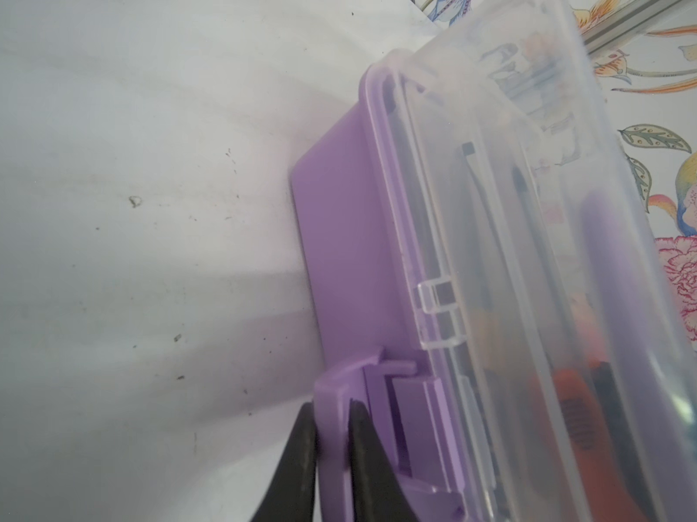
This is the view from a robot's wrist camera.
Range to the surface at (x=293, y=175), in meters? Roughly 0.159 meters.
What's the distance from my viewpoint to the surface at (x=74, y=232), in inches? Maybe 3.7 inches.
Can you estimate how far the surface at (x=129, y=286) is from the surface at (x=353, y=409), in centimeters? Around 8.8 centimeters.
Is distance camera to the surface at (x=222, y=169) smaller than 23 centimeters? Yes
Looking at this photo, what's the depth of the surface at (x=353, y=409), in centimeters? Approximately 8.7 centimeters.
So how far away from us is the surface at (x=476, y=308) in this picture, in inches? Somewhere near 3.9 inches.
